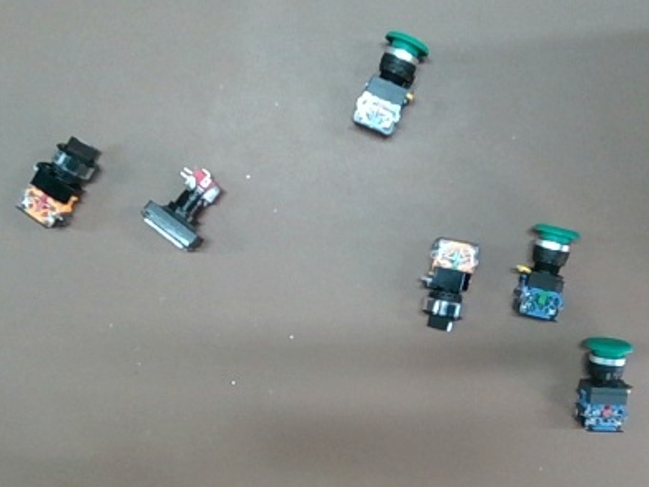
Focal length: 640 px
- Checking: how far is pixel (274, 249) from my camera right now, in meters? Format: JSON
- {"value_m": 0.561}
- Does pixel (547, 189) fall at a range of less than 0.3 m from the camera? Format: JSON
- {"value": false}
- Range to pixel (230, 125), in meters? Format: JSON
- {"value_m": 0.560}
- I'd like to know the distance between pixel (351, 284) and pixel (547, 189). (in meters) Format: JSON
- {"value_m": 0.186}
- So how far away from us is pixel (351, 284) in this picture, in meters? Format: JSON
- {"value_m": 0.560}
